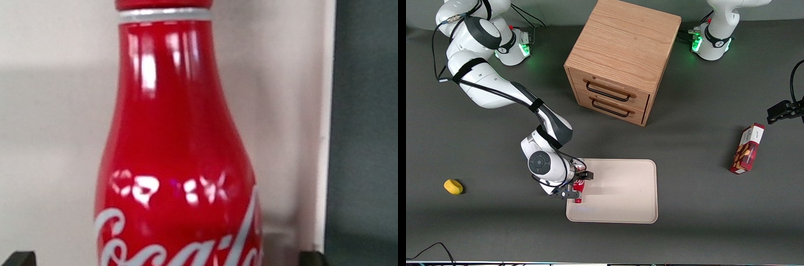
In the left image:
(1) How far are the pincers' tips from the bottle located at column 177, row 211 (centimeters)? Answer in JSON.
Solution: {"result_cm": 4.2}
